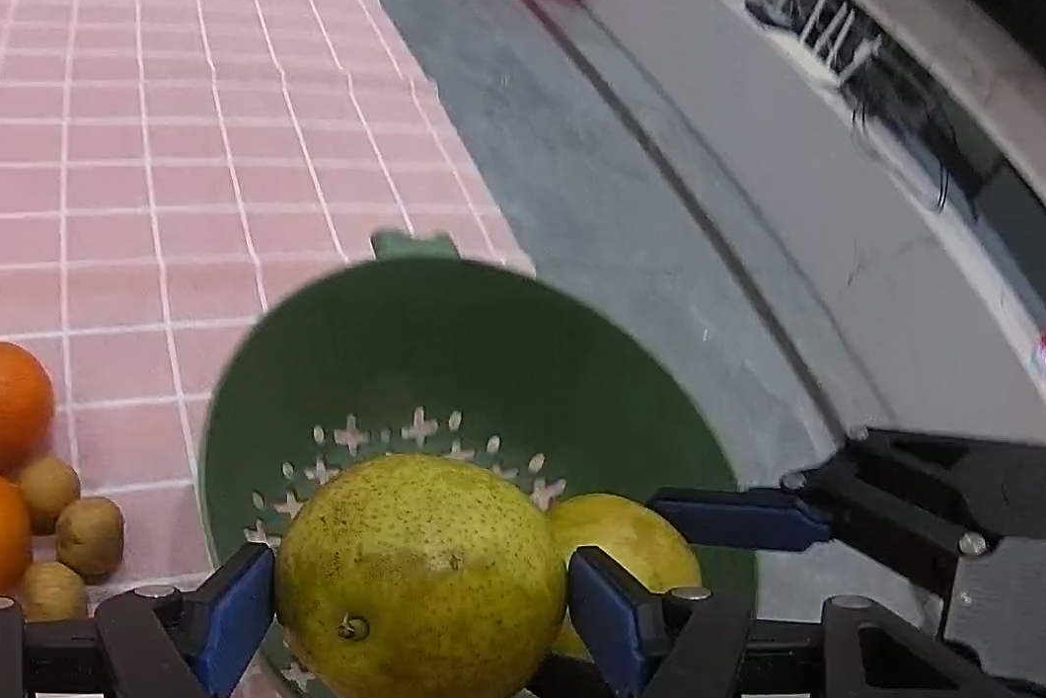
**Question:** A laser rangefinder at the camera fires one pulse that strikes both the green colander @ (426, 339) and the green-yellow pear @ (416, 605). Does the reflection off the green colander @ (426, 339) come back earlier?
**Answer:** no

**Question:** In pixel coordinates where y counts downward from the top row, which of the green-yellow pear @ (416, 605) or the green colander @ (426, 339) has the smaller y value?
**Answer:** the green colander

**Question:** In a coordinate system for this image where y increases upward, would the green colander @ (426, 339) get a lower y value than the green-yellow pear @ (416, 605)?
**Answer:** no

